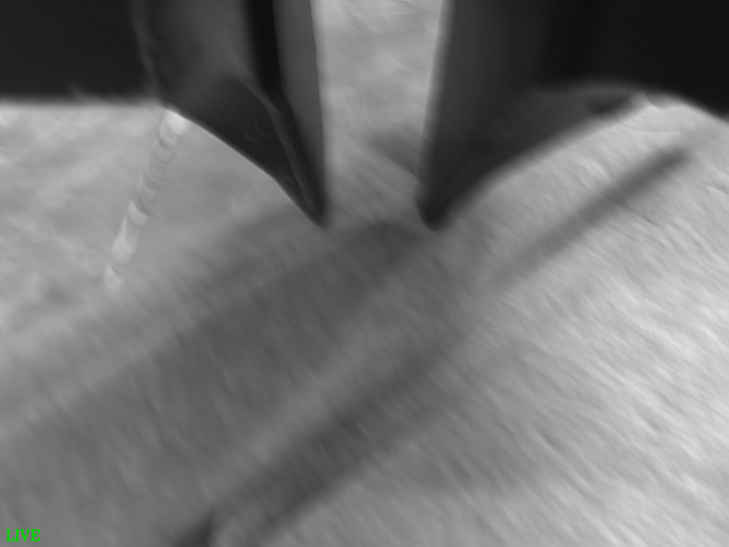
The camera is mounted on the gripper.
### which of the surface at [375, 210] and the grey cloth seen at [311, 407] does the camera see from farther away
The surface at [375, 210].

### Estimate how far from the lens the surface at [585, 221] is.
That's 139 millimetres.

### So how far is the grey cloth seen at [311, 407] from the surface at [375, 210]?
About 59 millimetres apart.

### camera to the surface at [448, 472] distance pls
It's 97 millimetres away.

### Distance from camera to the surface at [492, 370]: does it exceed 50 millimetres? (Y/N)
Y

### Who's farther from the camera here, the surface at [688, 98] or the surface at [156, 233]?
That's the surface at [156, 233].

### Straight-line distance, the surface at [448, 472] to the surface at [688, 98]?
Approximately 74 millimetres.

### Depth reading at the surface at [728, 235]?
123 millimetres or so.

